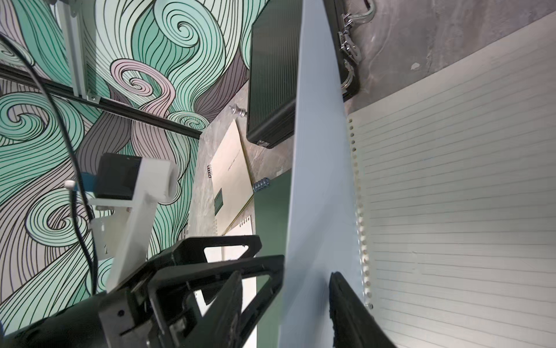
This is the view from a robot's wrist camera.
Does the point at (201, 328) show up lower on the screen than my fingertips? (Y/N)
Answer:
Y.
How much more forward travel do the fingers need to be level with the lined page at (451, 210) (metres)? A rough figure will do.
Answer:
The lined page at (451, 210): 0.08 m.
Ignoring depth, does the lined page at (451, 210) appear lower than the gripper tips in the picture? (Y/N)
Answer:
N.
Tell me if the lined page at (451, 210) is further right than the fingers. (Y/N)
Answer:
Y
